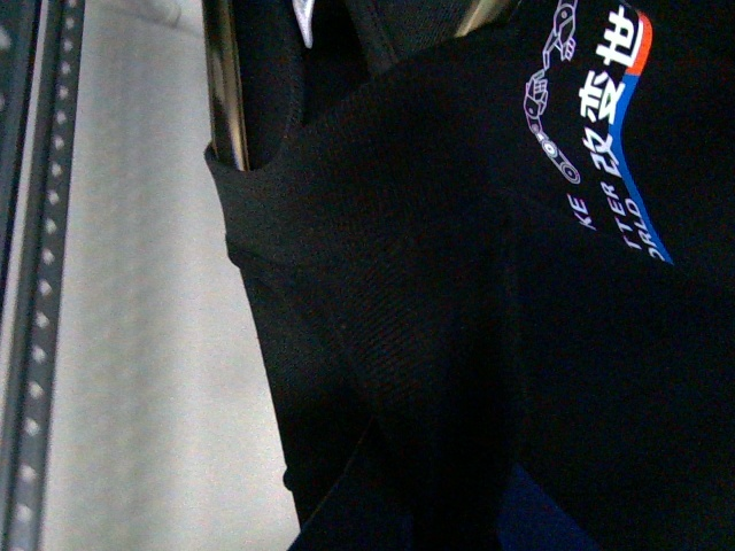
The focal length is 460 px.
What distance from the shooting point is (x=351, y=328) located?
6.9 cm

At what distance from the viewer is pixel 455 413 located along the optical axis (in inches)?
2.63

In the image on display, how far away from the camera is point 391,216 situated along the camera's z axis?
6.7 centimetres

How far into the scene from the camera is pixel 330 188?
0.238ft

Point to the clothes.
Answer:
(461,288)

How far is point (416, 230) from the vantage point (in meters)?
0.066

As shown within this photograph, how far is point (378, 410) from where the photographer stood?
0.220ft

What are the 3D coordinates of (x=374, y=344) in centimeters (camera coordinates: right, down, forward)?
(0.1, 0.9, 6.6)

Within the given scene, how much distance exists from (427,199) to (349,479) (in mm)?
42

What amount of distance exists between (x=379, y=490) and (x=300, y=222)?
4.4cm

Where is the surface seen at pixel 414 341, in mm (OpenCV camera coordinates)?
(7, 8, 64)

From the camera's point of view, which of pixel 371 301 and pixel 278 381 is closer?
pixel 371 301

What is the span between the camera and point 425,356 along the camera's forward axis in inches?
2.53

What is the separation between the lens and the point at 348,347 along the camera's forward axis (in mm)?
70
